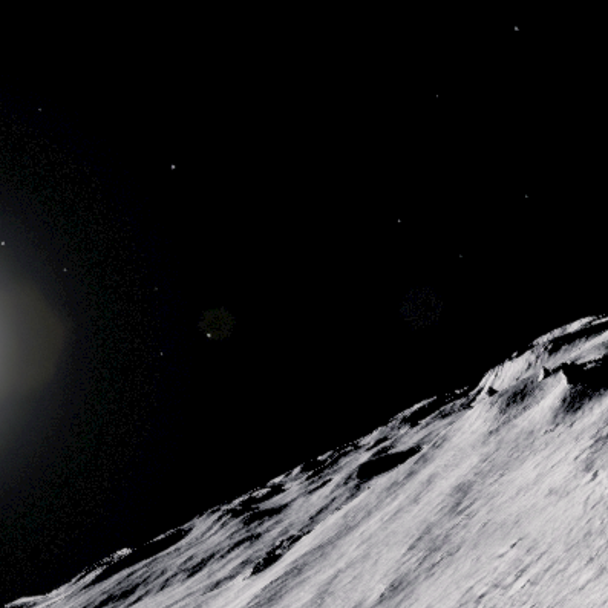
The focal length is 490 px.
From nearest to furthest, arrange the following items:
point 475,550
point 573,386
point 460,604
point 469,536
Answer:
1. point 460,604
2. point 475,550
3. point 469,536
4. point 573,386

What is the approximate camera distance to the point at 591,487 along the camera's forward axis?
34.2 meters

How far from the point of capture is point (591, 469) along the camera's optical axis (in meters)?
37.7

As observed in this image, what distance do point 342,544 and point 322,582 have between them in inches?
756

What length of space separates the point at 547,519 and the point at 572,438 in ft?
65.6

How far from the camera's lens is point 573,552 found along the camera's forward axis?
26906mm

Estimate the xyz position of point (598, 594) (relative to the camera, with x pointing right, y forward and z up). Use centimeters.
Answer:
(1293, 2109, -1288)

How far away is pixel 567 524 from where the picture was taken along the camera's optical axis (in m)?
31.0

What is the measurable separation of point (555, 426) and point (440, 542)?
25.0 meters

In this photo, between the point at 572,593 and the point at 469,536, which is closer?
the point at 572,593

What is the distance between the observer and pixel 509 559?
105ft

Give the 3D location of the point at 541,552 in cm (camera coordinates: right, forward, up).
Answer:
(1472, 2980, -1549)

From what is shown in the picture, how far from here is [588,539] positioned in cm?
2703

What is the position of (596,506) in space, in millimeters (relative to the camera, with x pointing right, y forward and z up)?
(18604, 30665, -12980)

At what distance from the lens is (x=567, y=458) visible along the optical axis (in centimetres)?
4478

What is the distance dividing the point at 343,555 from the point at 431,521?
68.3 feet

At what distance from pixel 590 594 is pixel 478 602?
9262 millimetres

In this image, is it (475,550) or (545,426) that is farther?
(545,426)

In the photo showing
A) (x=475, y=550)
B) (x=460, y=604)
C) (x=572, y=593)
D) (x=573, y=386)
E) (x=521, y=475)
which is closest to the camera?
(x=572, y=593)

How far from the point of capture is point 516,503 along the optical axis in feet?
136

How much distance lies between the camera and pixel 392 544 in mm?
54848

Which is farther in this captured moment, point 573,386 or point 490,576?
point 573,386

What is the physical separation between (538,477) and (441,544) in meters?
10.9
